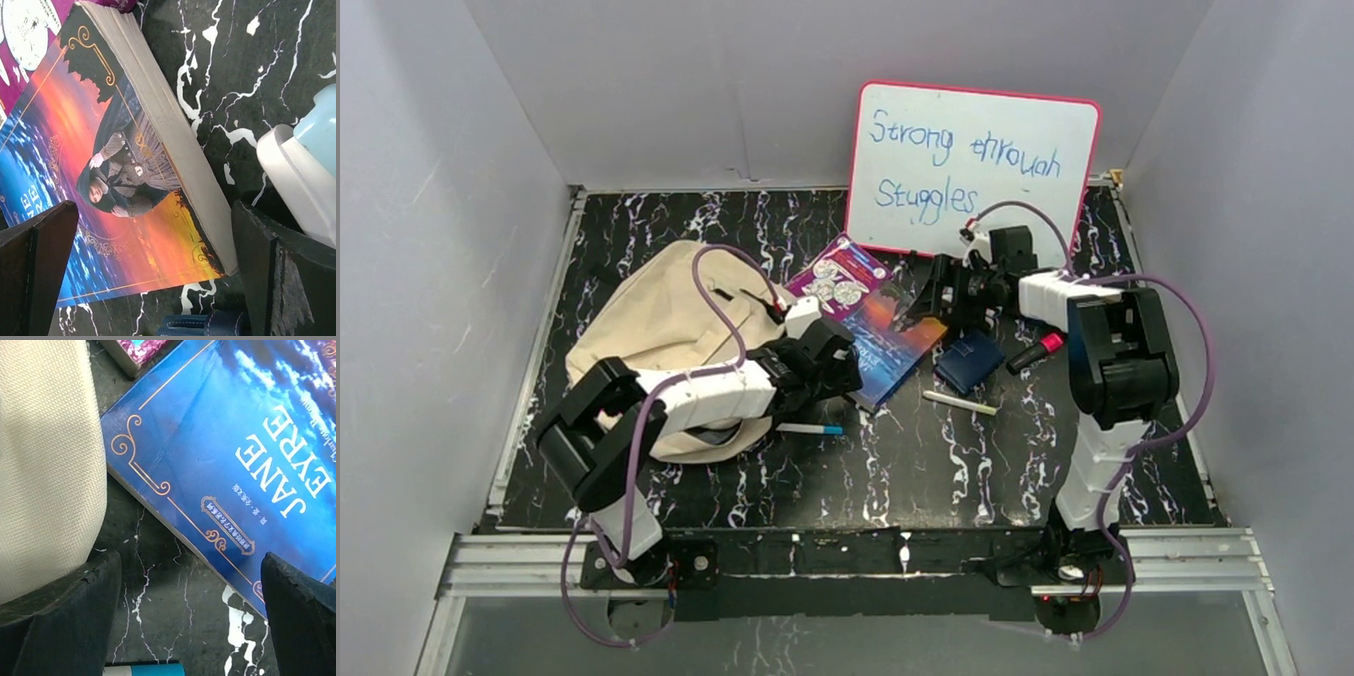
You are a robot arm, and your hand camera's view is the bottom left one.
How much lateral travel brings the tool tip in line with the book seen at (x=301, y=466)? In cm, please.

right 5.6

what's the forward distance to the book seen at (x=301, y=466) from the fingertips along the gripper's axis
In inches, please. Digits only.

1.6

